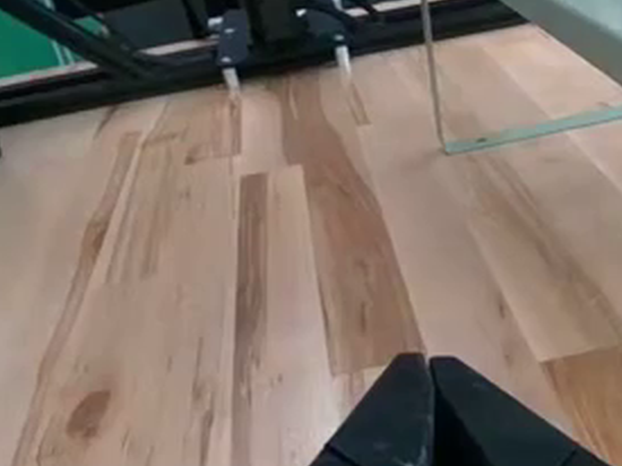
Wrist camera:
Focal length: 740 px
Could you estimate how far the surface at x=7, y=317 is from the camera?
A) 27.9 centimeters
B) 18.4 centimeters
C) 42.5 centimeters
D) 64.7 centimeters
C
Which one is farther, camera-wise: the surface at x=333, y=365 or the surface at x=582, y=175?
A) the surface at x=333, y=365
B) the surface at x=582, y=175
B
Estimate the distance between the camera and the surface at x=19, y=3.
A) 115.2 centimeters
B) 42.4 centimeters
C) 69.9 centimeters
D) 25.7 centimeters
C
What distance separates the surface at x=510, y=78 from the camera?
A) 112.2 centimeters
B) 59.6 centimeters
B
